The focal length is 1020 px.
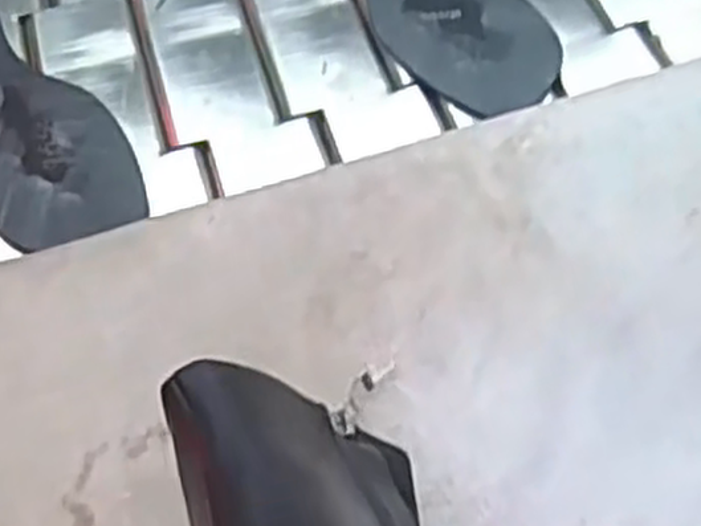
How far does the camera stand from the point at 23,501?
0.39 m

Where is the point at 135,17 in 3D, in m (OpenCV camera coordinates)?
(-0.126, -0.143, 0.579)

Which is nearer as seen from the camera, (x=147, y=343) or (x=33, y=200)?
(x=147, y=343)

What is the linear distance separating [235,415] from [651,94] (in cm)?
27.1

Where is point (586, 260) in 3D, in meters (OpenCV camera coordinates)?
(0.098, -0.002, 0.433)

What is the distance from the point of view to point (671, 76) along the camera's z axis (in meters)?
0.48

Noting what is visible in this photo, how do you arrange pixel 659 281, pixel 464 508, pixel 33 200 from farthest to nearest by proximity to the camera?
pixel 33 200
pixel 659 281
pixel 464 508

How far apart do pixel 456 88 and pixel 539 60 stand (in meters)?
0.05

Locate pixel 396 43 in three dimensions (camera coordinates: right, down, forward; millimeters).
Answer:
(26, -124, 565)

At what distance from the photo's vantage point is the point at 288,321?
0.42 metres

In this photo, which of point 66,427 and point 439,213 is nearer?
point 66,427

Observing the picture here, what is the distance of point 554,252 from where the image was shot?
43.5 centimetres

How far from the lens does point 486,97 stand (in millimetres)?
537

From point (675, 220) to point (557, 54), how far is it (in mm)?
151

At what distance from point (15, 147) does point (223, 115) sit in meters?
0.11

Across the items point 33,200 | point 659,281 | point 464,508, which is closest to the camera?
point 464,508

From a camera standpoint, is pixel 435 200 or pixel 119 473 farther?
pixel 435 200

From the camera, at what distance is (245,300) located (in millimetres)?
428

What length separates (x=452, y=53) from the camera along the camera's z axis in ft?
1.82

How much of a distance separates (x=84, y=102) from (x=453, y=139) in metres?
0.21

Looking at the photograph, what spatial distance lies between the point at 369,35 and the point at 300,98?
0.195 ft

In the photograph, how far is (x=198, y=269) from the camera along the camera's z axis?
0.43m

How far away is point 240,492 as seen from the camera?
0.28m
